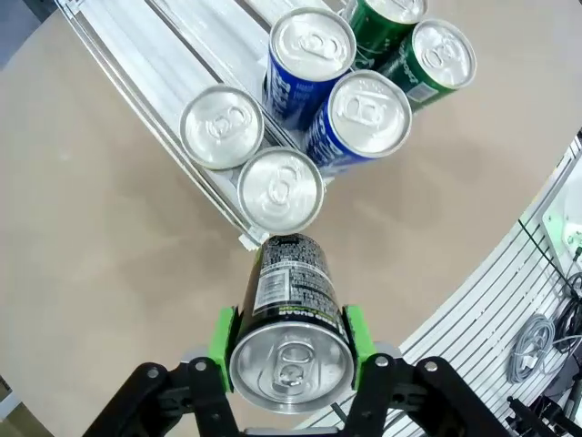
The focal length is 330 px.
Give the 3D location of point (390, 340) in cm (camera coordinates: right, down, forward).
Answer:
(11.2, 13.5, 34.4)

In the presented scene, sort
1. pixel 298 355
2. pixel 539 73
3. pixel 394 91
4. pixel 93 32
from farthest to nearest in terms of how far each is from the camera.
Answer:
1. pixel 539 73
2. pixel 93 32
3. pixel 394 91
4. pixel 298 355

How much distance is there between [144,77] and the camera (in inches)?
11.47

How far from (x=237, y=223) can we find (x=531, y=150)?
1.266ft

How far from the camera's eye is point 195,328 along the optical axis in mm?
322

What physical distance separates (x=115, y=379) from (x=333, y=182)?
33.8 centimetres

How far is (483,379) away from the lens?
522mm

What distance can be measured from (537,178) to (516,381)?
0.445 metres

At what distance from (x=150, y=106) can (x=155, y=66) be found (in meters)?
0.043

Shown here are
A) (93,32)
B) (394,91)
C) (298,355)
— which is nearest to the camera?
(298,355)

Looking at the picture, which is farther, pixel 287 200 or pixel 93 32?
pixel 93 32

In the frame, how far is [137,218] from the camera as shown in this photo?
308 mm

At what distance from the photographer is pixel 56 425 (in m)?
0.310

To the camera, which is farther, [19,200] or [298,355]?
[19,200]

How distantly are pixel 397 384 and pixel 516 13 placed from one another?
52.7 centimetres

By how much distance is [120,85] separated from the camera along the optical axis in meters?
0.294

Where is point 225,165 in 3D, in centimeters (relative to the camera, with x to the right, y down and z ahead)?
(-3.9, -3.3, 19.1)

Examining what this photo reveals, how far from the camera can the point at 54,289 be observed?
30.2 cm

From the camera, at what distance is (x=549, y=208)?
1.605 feet

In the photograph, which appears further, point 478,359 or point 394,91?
point 478,359

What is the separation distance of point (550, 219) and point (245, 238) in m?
0.572

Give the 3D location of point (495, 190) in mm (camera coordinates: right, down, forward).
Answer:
(247, -37, 344)

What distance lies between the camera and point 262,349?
0.113m
